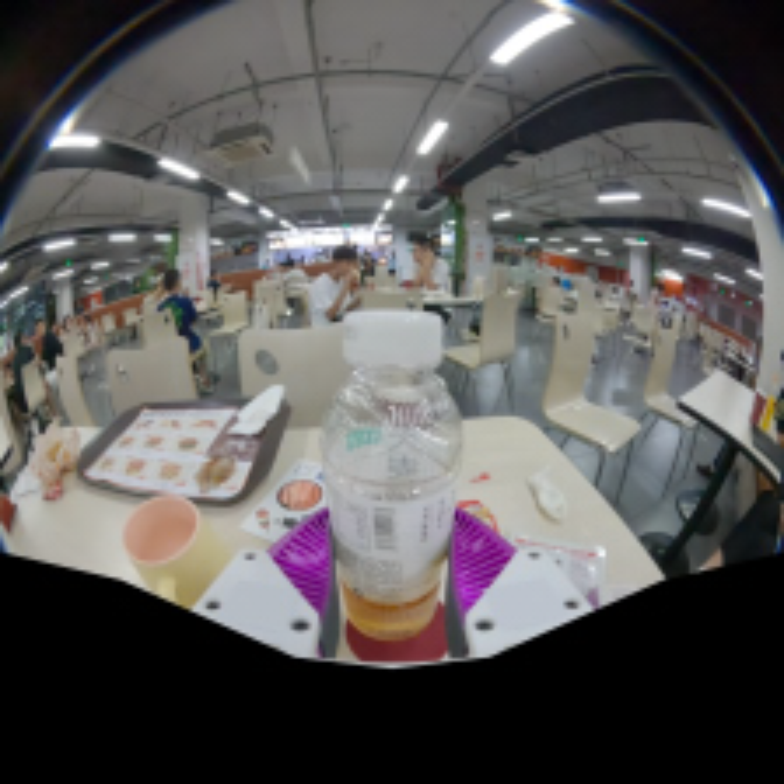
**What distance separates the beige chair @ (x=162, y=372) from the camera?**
I'd estimate 66.7 centimeters.

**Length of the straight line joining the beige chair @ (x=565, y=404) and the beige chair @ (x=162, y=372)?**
Looks like 159.4 centimeters.

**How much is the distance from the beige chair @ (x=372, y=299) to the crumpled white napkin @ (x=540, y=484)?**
148.5 centimeters or so.

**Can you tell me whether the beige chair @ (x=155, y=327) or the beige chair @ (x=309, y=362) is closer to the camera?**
Going with the beige chair @ (x=309, y=362).

